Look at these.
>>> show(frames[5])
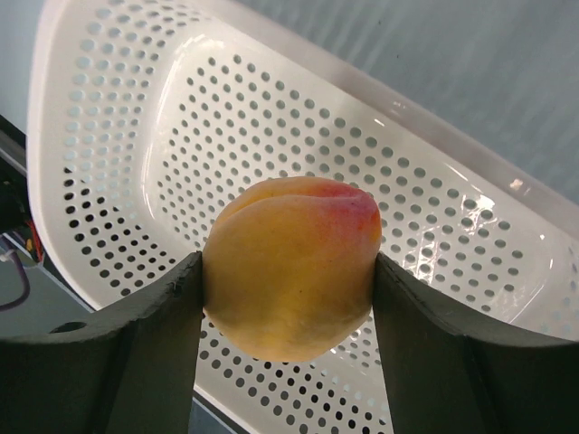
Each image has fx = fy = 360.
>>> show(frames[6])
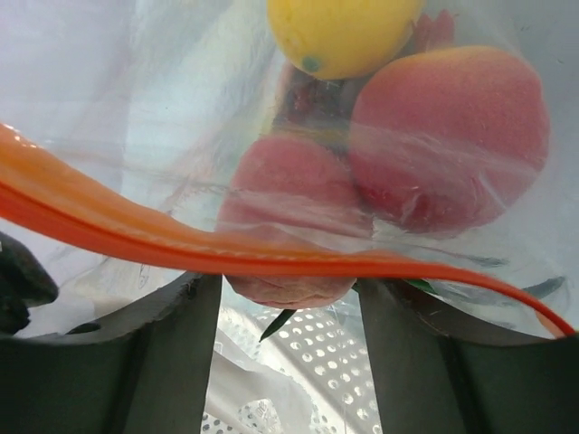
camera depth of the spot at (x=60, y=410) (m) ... 0.05
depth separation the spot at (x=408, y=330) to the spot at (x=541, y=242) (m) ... 0.10
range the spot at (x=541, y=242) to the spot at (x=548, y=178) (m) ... 0.03
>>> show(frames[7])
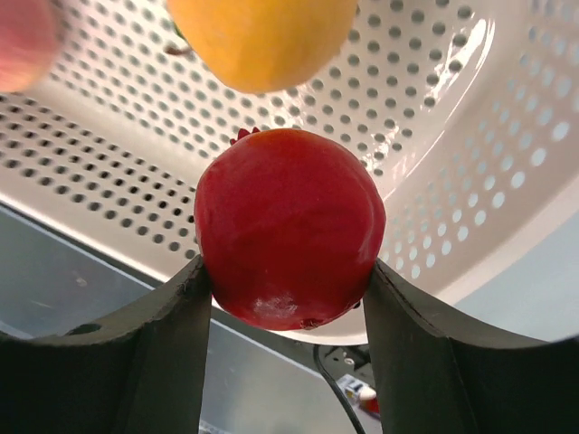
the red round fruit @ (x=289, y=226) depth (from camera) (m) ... 0.11
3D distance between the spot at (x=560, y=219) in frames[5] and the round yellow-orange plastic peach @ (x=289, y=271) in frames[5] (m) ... 0.10
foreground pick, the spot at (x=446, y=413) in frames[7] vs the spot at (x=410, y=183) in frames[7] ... spot at (x=446, y=413) in frames[7]
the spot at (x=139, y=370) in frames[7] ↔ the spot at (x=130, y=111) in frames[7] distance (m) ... 0.23
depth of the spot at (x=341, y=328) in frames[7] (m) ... 0.22
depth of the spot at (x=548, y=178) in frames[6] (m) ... 0.18
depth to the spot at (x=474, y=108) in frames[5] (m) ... 0.21
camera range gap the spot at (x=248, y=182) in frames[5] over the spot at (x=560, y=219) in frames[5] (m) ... 0.14
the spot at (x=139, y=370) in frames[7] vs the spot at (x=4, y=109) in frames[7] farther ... spot at (x=4, y=109) in frames[7]
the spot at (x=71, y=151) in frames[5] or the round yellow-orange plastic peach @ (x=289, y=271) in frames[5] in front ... round yellow-orange plastic peach @ (x=289, y=271) in frames[5]
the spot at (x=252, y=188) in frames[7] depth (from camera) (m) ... 0.11
